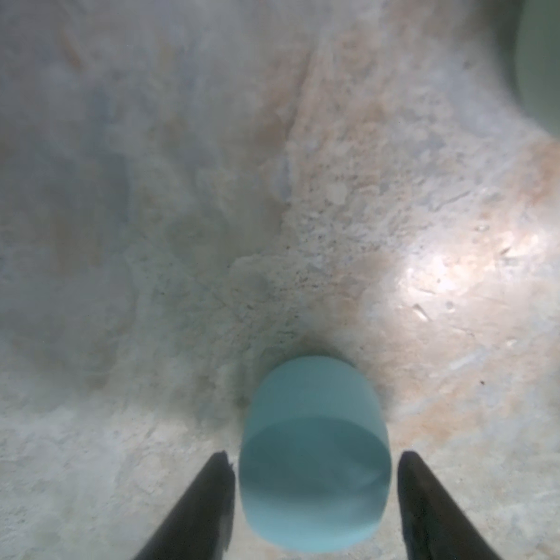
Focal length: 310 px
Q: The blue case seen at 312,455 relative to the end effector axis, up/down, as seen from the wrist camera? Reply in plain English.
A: In the gripper's own frame, the blue case seen at 312,455's up/down displacement from the approach line is 20 millimetres up.
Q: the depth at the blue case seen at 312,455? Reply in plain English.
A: In this image, the depth of the blue case seen at 312,455 is roughly 76 millimetres.
